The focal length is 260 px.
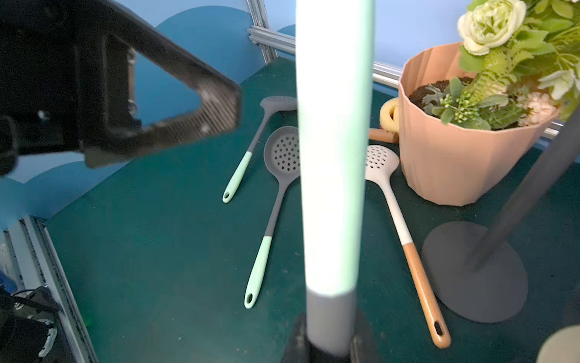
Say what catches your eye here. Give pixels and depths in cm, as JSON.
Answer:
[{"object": "wooden handle", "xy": [424, 290], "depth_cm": 32.9}]

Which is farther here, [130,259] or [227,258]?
[130,259]

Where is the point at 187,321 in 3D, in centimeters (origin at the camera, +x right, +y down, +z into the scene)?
(-15.4, 20.0, 41.2)

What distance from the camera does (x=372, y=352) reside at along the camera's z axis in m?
0.071

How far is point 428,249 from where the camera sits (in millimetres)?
380

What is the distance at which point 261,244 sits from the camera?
0.446 metres

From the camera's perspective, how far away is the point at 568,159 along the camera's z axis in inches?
6.75

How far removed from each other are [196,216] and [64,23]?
0.448m

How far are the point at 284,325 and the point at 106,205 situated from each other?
480 millimetres

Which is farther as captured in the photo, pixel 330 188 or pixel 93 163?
pixel 93 163

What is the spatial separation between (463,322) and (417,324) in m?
0.059

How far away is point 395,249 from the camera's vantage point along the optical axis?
0.396 metres

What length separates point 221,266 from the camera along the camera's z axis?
45.4 cm

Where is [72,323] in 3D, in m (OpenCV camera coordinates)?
(-0.344, 0.212, 0.453)

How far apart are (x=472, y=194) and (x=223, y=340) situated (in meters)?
0.424

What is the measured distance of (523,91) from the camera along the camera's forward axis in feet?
0.878

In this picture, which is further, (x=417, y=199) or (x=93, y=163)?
(x=417, y=199)

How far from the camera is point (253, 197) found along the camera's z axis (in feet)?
1.733
